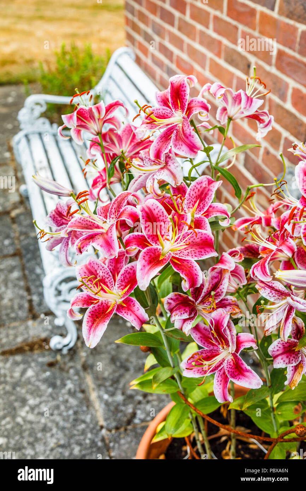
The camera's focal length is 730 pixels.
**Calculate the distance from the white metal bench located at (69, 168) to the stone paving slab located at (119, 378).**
0.68 meters

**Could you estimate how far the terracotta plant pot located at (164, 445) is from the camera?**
1.53 meters

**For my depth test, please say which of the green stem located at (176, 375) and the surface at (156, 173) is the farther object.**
The green stem located at (176, 375)

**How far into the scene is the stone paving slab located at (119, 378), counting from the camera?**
1.89 meters

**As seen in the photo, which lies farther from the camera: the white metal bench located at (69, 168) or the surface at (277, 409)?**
The white metal bench located at (69, 168)

